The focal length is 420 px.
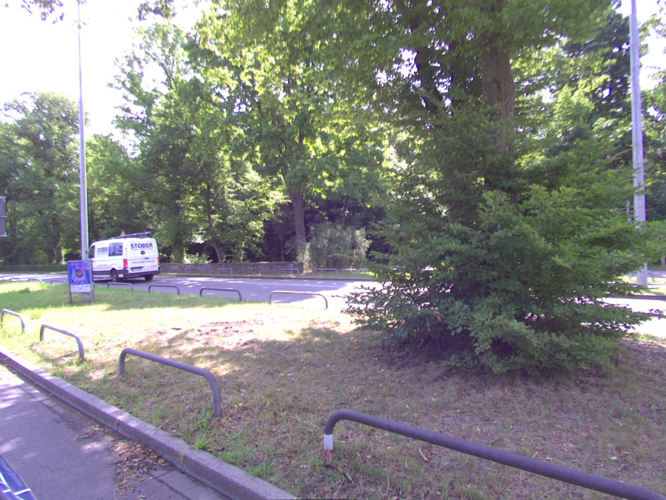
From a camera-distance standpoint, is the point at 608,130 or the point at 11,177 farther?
the point at 11,177

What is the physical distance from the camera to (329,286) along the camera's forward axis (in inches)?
680

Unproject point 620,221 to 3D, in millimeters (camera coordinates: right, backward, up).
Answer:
(3003, -4454, 294)

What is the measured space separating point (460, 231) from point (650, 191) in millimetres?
1785

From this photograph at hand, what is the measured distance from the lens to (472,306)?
395 centimetres

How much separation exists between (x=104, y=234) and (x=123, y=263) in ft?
80.1

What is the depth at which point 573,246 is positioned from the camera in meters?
3.51

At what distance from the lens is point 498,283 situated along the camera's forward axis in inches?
162

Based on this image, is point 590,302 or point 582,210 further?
point 590,302

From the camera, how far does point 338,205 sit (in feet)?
166

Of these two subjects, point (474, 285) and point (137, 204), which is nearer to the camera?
point (474, 285)

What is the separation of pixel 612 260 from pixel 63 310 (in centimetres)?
1098

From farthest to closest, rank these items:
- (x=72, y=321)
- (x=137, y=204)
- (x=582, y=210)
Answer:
(x=137, y=204) → (x=72, y=321) → (x=582, y=210)

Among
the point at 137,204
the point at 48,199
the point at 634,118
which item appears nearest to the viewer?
the point at 634,118

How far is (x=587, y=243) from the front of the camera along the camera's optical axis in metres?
3.81

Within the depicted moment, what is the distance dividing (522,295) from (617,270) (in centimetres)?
82

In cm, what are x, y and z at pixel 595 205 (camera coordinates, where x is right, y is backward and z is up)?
(224, -364, 37)

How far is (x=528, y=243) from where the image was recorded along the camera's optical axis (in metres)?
3.95

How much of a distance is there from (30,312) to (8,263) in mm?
66843

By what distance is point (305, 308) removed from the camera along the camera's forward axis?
394 inches

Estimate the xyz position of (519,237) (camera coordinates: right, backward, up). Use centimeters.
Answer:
(170, -386, 11)

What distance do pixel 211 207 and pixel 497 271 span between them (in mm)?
29171

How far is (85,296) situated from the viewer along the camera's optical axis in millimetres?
12885
